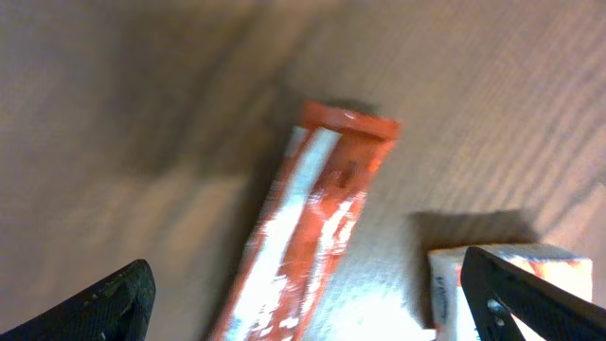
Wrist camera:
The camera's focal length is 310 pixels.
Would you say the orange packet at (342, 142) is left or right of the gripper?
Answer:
It's right for the orange packet at (342, 142).
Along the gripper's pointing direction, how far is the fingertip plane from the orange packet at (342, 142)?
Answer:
69 mm or so.
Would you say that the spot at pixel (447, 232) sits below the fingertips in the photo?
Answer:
No.
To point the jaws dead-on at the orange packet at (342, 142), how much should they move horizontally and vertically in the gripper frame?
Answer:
Go 20 mm to the right and 21 mm up.
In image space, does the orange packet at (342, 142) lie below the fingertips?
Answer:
No.
